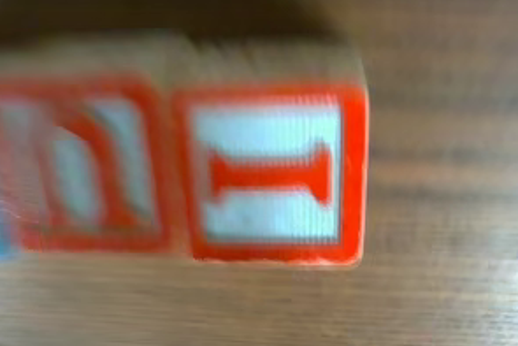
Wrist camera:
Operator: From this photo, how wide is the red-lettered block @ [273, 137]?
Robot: 3 cm
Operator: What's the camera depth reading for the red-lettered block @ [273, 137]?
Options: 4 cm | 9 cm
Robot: 9 cm
